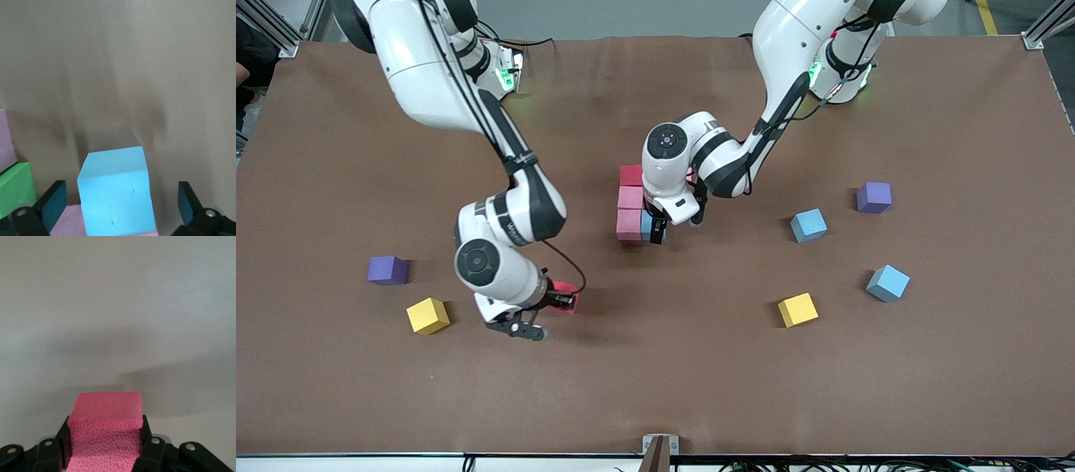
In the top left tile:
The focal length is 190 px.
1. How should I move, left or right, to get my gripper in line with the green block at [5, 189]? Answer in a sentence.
In this image, the green block at [5, 189] sits on the gripper's left.
